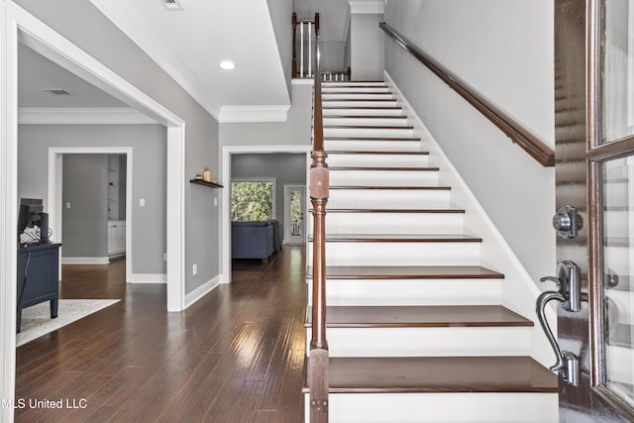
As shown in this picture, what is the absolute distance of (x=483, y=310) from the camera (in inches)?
73.9

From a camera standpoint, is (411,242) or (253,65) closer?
(411,242)

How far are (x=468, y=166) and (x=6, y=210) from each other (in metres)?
2.52

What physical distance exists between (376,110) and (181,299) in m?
3.03

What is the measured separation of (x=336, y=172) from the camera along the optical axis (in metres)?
3.06

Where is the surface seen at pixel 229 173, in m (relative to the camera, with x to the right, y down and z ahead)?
(-1.24, -0.53, 5.30)

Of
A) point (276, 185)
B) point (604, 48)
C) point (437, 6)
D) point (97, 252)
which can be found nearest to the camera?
point (604, 48)

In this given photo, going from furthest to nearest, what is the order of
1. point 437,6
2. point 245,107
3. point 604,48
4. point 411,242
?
point 245,107
point 437,6
point 411,242
point 604,48

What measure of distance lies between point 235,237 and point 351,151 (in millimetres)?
4336

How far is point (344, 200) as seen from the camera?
112 inches

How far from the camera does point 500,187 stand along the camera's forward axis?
2.05m

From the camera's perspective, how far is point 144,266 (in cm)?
552

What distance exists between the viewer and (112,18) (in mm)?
2492

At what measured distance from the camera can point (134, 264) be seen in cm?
552

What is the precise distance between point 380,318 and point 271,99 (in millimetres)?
3649

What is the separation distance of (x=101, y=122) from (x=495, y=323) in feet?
18.8

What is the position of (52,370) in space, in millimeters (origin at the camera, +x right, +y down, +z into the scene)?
(-1711, 1023, 2422)

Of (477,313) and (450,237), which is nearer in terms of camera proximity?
(477,313)

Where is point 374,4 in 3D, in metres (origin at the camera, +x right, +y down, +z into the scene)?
(0.97, -3.48, 6.30)

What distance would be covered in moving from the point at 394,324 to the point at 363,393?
364 mm

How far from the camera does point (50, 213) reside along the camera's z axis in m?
5.47

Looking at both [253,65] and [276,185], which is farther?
[276,185]

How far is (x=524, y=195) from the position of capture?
181 cm
